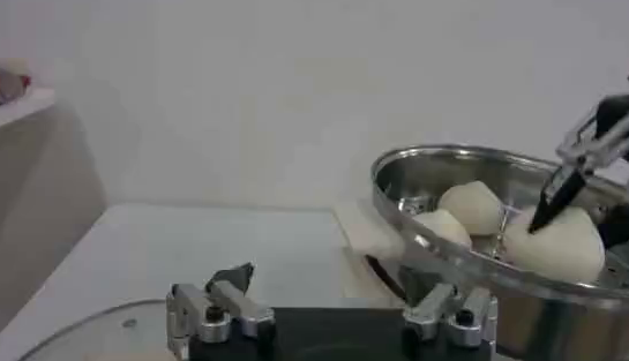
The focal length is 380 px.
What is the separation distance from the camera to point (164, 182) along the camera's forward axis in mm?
733

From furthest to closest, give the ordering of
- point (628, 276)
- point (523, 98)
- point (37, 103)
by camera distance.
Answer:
point (523, 98) → point (37, 103) → point (628, 276)

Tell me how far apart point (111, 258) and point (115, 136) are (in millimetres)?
232

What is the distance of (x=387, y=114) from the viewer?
690mm

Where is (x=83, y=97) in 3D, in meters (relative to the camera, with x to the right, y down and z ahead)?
(-0.406, -0.146, 0.659)

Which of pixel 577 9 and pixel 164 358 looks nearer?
pixel 164 358

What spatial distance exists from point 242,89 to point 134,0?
21.5cm

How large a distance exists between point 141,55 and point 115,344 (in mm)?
449

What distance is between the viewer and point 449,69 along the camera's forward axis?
2.169 feet

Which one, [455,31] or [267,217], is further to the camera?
[267,217]

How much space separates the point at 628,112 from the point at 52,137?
2.693ft

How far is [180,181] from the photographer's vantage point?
73.3cm

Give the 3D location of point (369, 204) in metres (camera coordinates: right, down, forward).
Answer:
(0.054, 0.024, 0.373)

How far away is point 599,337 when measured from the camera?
0.261m

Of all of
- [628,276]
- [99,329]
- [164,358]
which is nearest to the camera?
[164,358]

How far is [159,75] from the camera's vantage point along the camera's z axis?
647 mm

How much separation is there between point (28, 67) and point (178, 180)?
0.310 meters

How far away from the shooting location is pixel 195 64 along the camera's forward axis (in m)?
0.640

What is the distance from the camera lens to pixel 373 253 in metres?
0.321

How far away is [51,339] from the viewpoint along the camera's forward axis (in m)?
0.441

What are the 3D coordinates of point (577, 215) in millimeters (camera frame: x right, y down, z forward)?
(213, 28, 308)

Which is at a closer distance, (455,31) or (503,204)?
(503,204)

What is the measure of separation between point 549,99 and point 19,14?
0.915m
